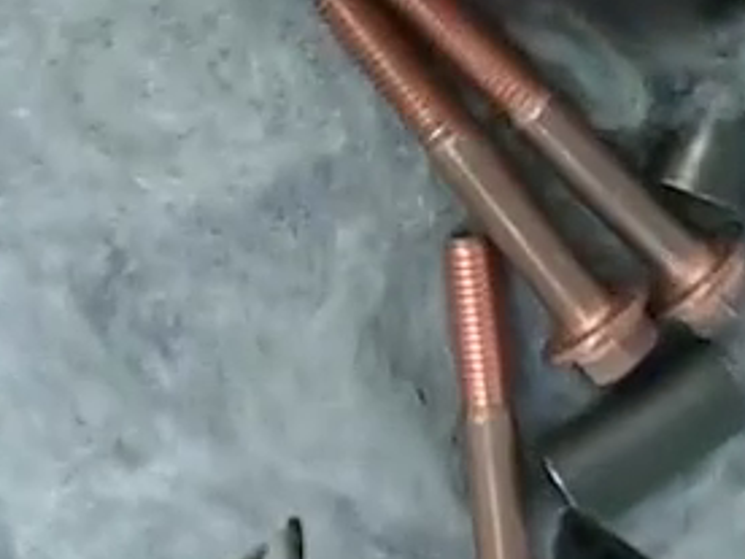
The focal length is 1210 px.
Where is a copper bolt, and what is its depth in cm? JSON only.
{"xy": [705, 279], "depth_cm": 18.6}
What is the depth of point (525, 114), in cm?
18.4
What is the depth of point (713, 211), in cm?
19.2
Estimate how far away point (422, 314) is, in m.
0.201
